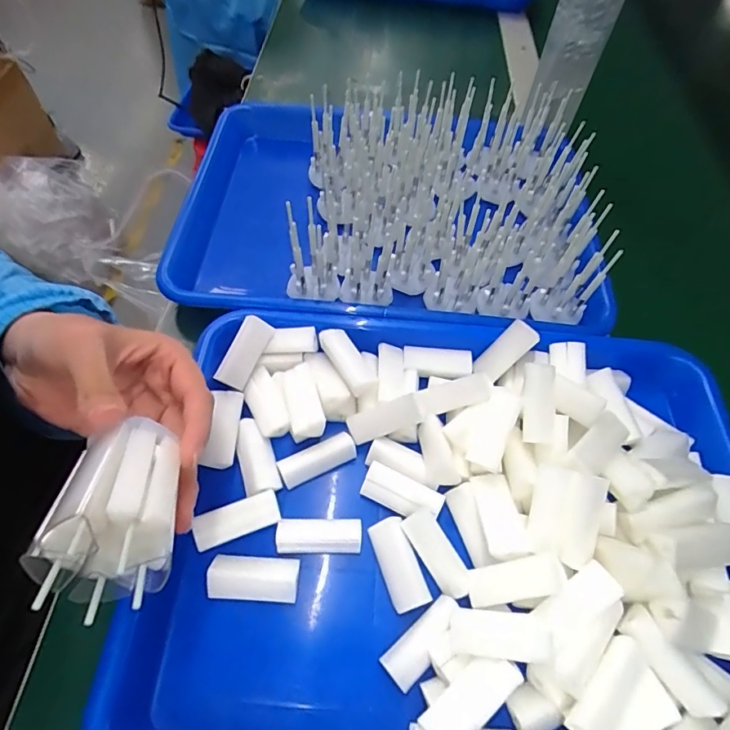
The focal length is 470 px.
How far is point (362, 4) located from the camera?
64.8 cm

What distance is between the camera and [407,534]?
0.840 ft

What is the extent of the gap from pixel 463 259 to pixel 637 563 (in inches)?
9.39

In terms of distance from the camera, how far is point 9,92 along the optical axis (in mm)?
1294

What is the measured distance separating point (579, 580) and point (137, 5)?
2799 millimetres

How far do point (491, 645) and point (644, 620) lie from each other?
0.07 m

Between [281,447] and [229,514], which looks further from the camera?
[281,447]

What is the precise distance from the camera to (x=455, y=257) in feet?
1.19

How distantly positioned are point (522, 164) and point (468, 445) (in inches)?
12.00

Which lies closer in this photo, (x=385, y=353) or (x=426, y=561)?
(x=426, y=561)

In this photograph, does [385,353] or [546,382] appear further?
[385,353]

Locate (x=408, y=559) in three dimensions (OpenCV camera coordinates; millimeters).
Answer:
(24, 105, 252)

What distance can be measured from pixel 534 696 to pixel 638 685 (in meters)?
0.05

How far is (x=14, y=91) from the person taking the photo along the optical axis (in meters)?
1.30

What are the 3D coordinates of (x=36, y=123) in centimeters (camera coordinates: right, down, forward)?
(-95.1, -69.8, 135.0)

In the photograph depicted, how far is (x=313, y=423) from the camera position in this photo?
0.27m

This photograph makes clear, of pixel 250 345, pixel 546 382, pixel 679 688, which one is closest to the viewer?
pixel 679 688

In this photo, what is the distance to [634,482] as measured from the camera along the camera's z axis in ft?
0.78

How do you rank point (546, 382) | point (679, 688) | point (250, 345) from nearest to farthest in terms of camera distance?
point (679, 688) < point (546, 382) < point (250, 345)

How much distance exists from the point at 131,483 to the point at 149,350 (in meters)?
0.09

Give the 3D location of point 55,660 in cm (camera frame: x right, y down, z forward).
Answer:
(-15.7, 15.0, 23.7)

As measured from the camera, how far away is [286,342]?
0.31m

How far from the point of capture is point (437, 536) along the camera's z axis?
25.3 centimetres
